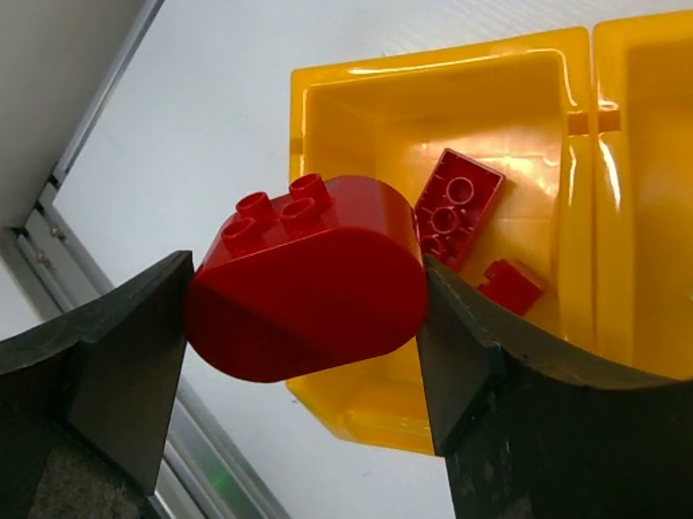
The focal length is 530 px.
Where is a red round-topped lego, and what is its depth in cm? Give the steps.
Pixel: (308, 276)
Edge pixels: (184, 305), (418, 247)
Size in the image = sqrt((418 - 184)^2 + (305 - 247)^2) = 241 px
True size: about 5.6 cm
Distance = focal length * true size / size in the image = 530 * 5.6 / 241 = 12.3 cm
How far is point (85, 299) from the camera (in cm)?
42.0
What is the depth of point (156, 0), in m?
0.399
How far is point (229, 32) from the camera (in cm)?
35.1
